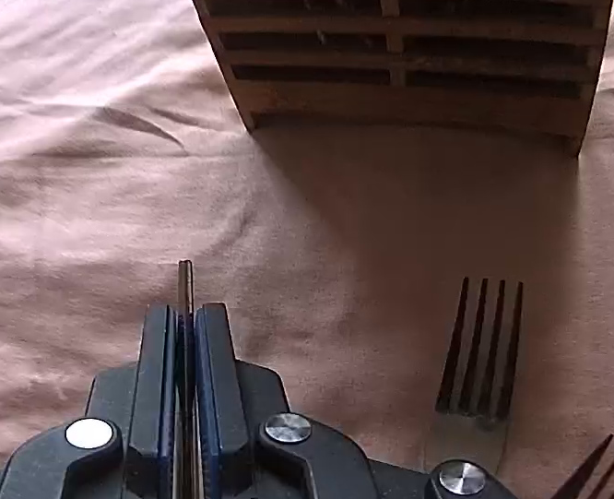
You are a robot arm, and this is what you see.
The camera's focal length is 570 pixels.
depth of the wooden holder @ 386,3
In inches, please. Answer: Estimated at 6.8 in.
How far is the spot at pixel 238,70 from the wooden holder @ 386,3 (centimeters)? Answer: approx 7.0 cm
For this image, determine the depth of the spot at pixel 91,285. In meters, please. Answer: The spot at pixel 91,285 sits about 0.206 m away.
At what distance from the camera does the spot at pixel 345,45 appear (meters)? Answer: The depth is 0.194 m.
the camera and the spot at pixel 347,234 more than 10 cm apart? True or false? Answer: true
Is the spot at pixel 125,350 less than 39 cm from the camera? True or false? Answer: true
